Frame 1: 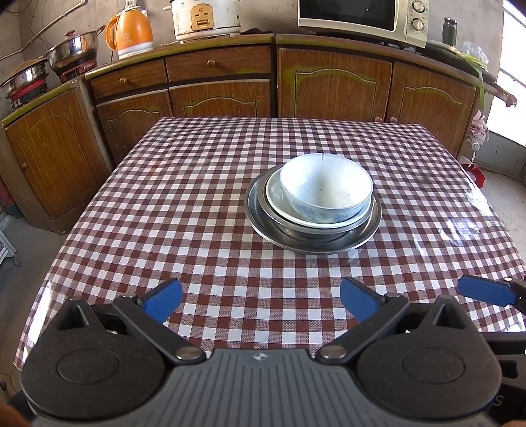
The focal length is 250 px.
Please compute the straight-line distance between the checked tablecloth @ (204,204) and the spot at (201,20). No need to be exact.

approx. 0.71 m

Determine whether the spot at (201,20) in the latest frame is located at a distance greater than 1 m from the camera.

no

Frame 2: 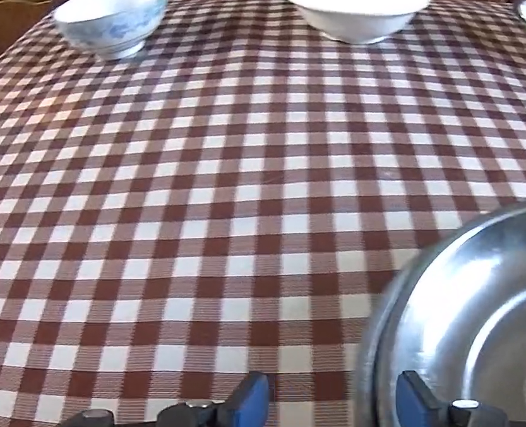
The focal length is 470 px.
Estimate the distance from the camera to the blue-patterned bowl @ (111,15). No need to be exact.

approx. 0.42 m

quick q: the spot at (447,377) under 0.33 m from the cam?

yes

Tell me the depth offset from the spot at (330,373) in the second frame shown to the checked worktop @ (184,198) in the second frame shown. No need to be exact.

approx. 0.10 m

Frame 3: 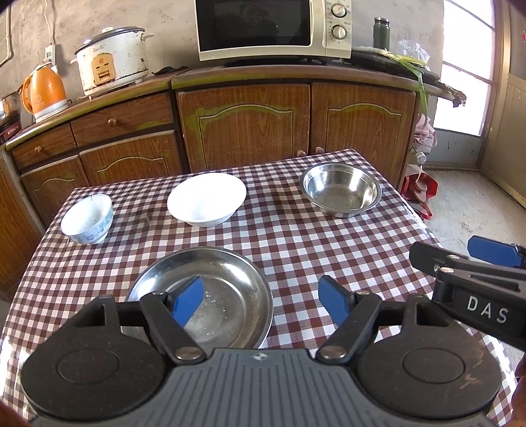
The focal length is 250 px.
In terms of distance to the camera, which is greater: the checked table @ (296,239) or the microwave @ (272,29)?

the microwave

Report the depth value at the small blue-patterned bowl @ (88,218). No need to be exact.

approx. 0.45 m

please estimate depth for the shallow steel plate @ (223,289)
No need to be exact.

approx. 0.35 m

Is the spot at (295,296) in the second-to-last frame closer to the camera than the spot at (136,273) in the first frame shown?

yes

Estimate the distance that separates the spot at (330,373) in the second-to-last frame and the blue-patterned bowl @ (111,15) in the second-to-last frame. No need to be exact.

approx. 0.39 m

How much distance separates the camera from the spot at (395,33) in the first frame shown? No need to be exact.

approx. 0.53 m

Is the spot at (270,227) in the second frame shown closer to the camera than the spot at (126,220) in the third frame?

yes

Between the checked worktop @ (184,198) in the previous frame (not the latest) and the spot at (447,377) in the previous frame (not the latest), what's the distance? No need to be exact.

approx. 0.20 m

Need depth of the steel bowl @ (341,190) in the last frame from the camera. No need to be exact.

approx. 0.52 m

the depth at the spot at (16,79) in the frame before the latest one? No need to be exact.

approx. 0.49 m

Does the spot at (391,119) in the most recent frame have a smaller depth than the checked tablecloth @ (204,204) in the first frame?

no

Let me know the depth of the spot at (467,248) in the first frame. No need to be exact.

approx. 0.31 m

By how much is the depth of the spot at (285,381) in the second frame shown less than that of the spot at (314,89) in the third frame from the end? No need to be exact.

0.48 m

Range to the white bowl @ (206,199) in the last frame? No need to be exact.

approx. 0.50 m

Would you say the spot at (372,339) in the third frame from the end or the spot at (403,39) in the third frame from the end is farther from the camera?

the spot at (403,39) in the third frame from the end

